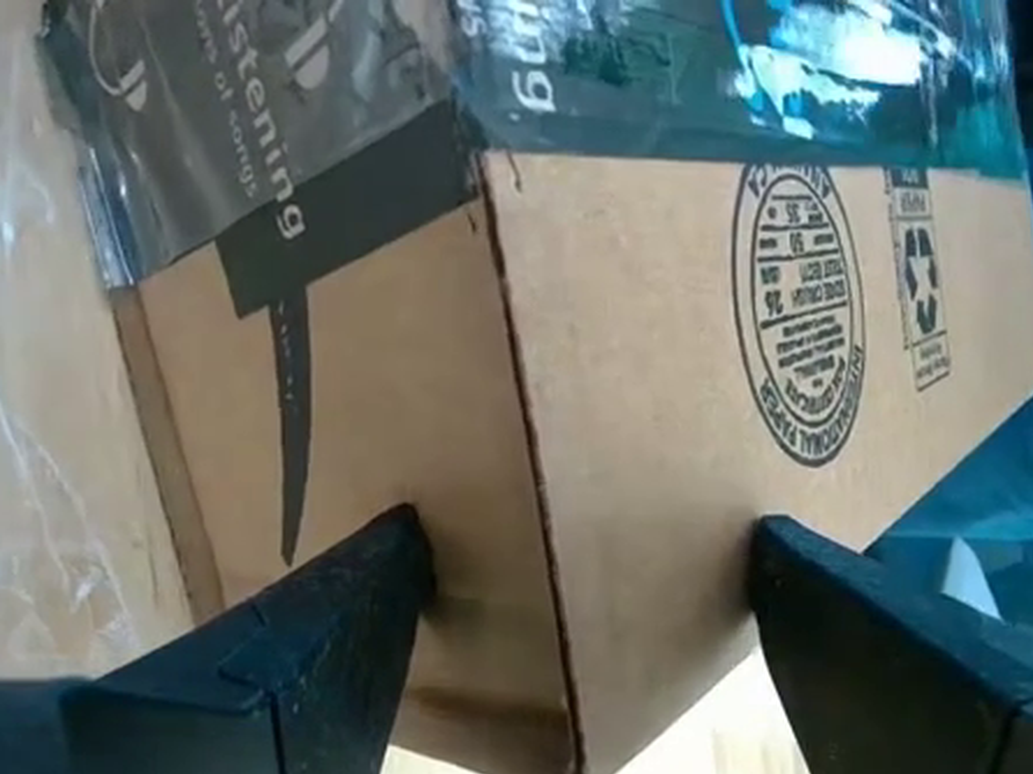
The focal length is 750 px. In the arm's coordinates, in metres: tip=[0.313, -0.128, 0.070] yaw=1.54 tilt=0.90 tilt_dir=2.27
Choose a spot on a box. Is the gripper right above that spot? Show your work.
Box: pixel (628, 311)
Going straight down, the gripper lands at: (569, 554)
Gap right in the image ≈ -0.014 m, after correcting for the viewing angle (in raw pixels, the point is right of the landing spot)
Gap up in the image ≈ 0.029 m
Image right, in the arm's axes = (cos(yaw), sin(yaw)) = (cos(1.54), sin(1.54)) = (0.031, 1.000)
Image up, in the arm's axes = (-sin(yaw), cos(yaw)) = (-1.000, 0.031)
Move = gap right * image right + gap up * image up = -0.014 * (0.031, 1.000) + 0.029 * (-1.000, 0.031) = (-0.029, -0.013) m
New position = tip + move = (0.313, -0.128) + (-0.029, -0.013) = (0.284, -0.141) m
Length of the move = sqrt((-0.029)^2 + (-0.013)^2) = 0.032 m
Lined up (within 0.02 m)? 0.032 >= 0.02, so no
